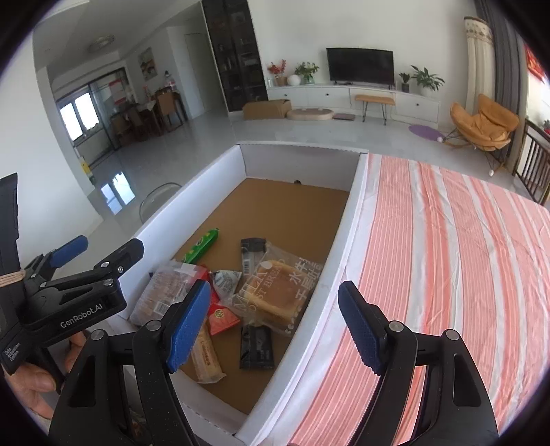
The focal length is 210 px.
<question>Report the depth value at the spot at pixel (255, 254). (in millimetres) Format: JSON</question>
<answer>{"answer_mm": 352}</answer>
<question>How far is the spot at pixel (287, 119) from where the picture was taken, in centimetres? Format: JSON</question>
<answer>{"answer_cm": 248.9}</answer>
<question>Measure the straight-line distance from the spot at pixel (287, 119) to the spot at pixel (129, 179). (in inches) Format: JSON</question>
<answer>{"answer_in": 86.2}</answer>
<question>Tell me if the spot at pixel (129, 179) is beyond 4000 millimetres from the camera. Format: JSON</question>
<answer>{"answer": false}</answer>
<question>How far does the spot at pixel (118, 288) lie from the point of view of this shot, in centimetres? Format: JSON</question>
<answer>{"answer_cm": 10.5}</answer>
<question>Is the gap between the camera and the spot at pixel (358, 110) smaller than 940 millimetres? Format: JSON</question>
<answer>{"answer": false}</answer>
